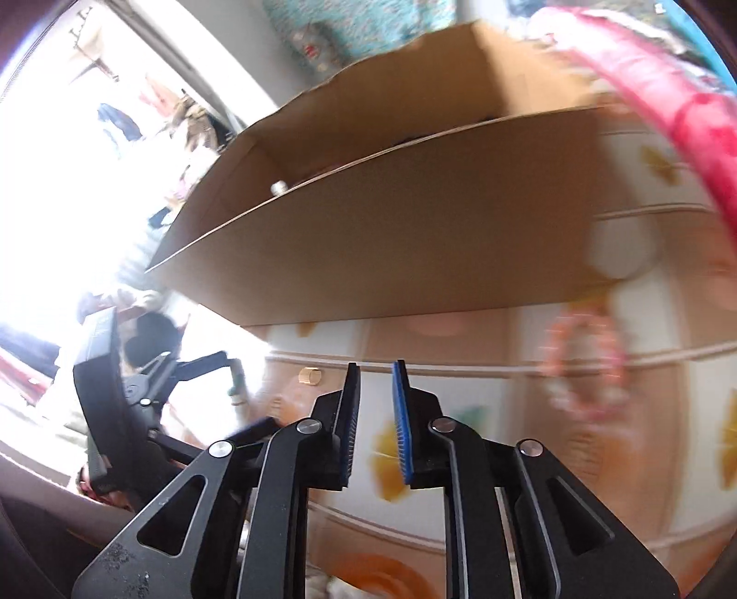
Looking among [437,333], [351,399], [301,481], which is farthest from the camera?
[437,333]

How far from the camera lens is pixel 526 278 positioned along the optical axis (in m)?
0.126

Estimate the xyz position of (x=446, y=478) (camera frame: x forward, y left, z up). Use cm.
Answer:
(6.6, -1.9, -4.8)

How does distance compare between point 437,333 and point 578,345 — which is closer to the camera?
point 578,345

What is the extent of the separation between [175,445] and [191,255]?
0.451 ft

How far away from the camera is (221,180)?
27.0cm

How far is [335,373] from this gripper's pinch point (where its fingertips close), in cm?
6.6

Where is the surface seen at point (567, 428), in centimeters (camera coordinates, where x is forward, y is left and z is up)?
(10.5, -9.3, -6.1)

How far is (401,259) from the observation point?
5.13 inches

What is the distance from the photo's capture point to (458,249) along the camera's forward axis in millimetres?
117

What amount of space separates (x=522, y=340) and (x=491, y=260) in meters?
0.052

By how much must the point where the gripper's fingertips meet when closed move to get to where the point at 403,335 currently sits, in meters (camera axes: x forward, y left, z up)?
(0.047, -0.016, 0.016)

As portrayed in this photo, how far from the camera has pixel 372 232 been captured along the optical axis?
0.383ft

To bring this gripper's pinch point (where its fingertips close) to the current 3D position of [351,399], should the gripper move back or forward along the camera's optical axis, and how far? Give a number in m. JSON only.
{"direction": "back", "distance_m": 0.034}

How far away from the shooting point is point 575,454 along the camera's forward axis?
0.096 meters

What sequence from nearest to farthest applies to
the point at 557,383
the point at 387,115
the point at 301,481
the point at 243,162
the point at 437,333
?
1. the point at 301,481
2. the point at 557,383
3. the point at 437,333
4. the point at 387,115
5. the point at 243,162

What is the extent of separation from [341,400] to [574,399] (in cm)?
11.2

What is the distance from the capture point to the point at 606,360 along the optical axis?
10.7cm

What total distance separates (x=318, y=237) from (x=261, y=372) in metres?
0.152

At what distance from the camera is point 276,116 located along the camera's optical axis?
0.258 metres

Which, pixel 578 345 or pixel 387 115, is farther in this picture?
pixel 387 115

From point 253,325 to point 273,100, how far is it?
166.8 centimetres

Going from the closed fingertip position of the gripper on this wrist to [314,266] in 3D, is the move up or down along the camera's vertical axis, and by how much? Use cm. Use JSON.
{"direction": "up", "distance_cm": 5.6}

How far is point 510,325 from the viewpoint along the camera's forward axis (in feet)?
0.478

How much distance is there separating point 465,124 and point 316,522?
361 millimetres

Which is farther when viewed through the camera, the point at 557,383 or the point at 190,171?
the point at 190,171

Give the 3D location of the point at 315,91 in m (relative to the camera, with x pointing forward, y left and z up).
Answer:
(0.227, 0.063, 0.219)
